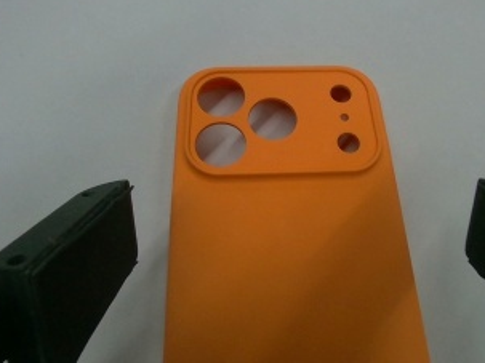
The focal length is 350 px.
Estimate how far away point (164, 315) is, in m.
0.109
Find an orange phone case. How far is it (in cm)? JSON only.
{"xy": [288, 219], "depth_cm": 11.1}
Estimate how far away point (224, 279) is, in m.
0.104
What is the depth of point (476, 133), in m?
0.139
